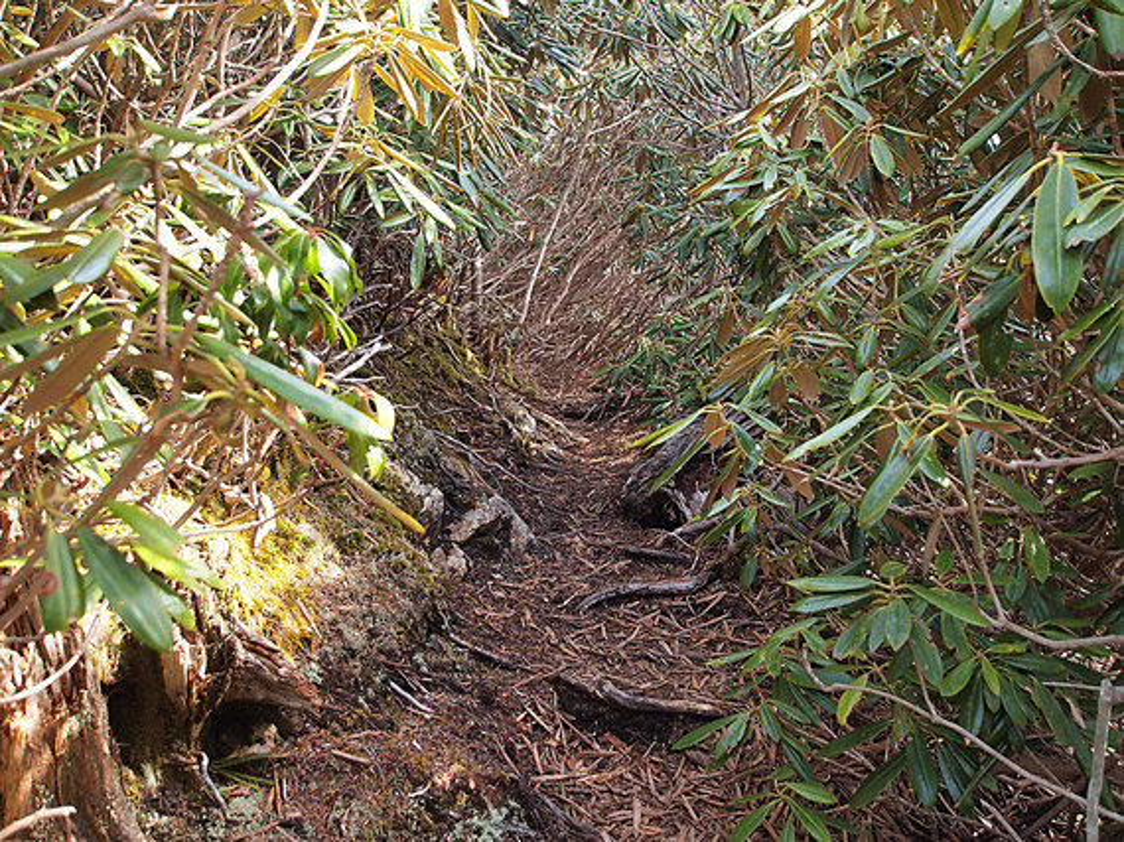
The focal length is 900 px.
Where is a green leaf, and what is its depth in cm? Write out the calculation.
Pixel: (298, 391)
Edges: (200, 338), (389, 440)
Size in the image = √((389 − 200)² + (440 − 338)²) = 215 px
Physical size ≈ 15.5 cm
Depth = focal length × physical size ÷ size in the image = 900 × 15.5 ÷ 215 = 64.9 cm
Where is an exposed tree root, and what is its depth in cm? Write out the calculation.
Pixel: (649, 590)
Edges: (578, 606), (716, 578)
Size in the image = √((716 − 578)² + (606 − 578)²) = 141 px
Physical size ≈ 30.5 cm
Depth = focal length × physical size ÷ size in the image = 900 × 30.5 ÷ 141 = 194.7 cm
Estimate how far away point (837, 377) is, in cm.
124.9
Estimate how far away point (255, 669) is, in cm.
115.9
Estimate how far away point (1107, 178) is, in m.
0.877
